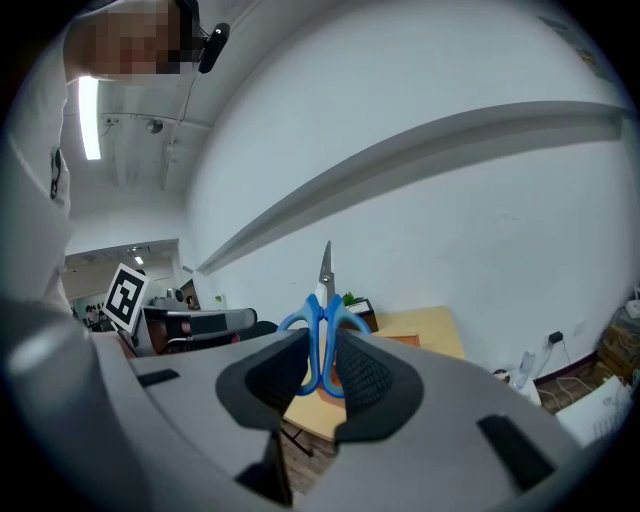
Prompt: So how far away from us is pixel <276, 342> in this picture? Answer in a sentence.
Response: Relative to the camera, pixel <276, 342> sits at a depth of 8.0 cm.

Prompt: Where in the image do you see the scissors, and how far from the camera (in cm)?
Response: <324, 299>, 13.0 cm

